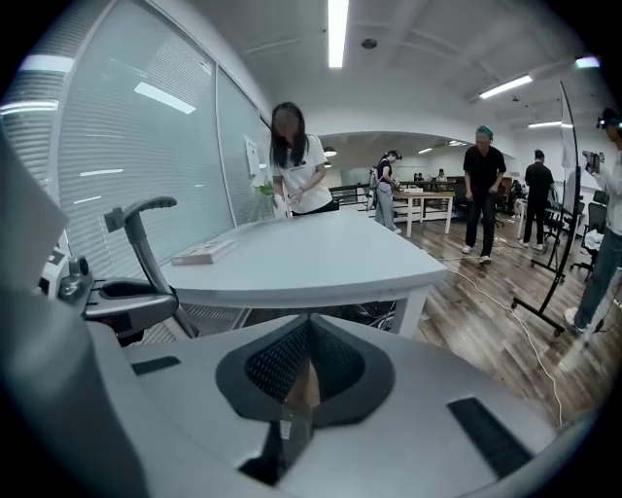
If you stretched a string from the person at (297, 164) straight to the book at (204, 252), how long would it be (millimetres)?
approx 837 mm
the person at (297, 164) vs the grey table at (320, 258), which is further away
The person, by depth.
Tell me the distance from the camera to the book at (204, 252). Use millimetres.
About 447 mm from the camera.
